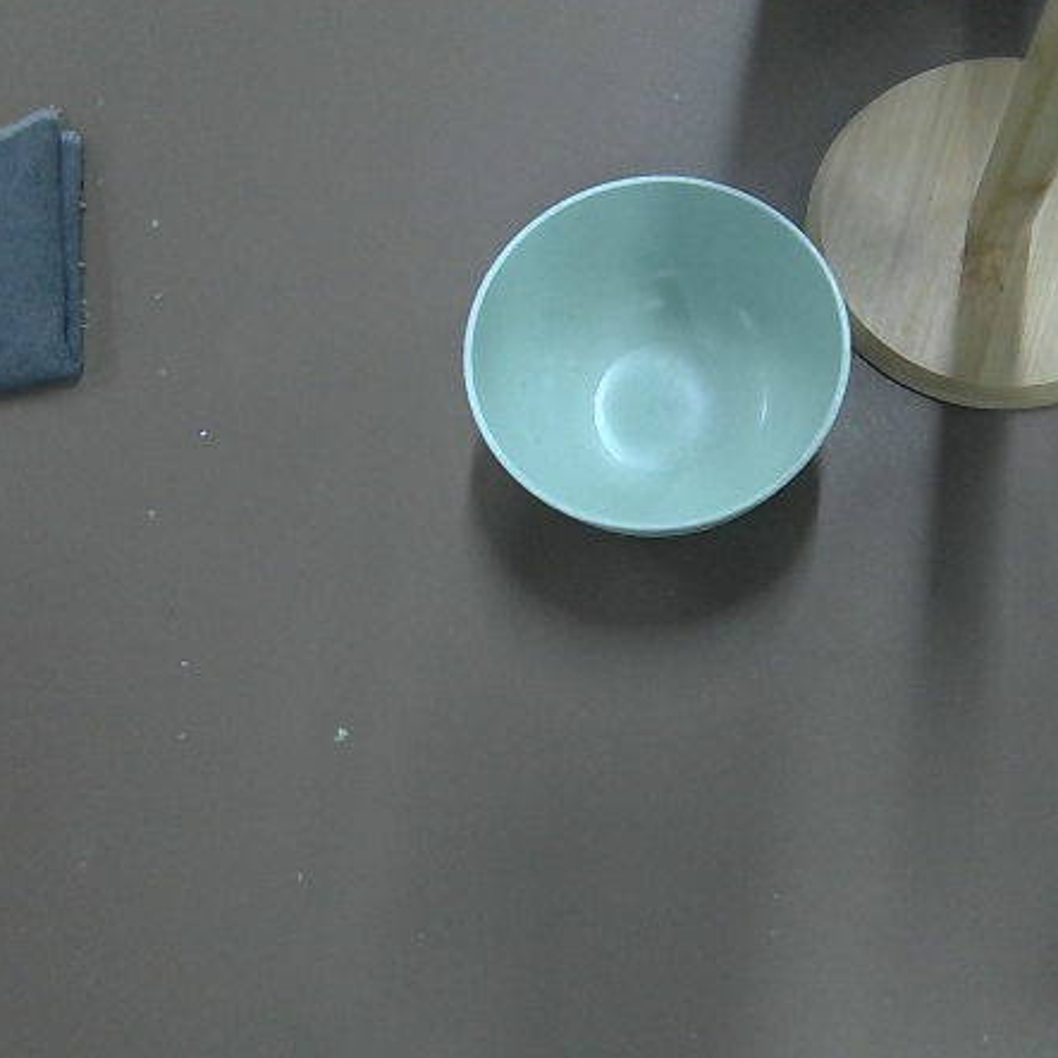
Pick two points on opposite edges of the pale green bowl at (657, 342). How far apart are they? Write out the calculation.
Actual size ≈ 13.2 cm
Edge pixels: (464, 355), (849, 355)
Size in the image = 849 - 464 = 385 px
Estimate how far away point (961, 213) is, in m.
0.43
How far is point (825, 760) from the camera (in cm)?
39.7
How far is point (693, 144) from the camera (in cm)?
46.3
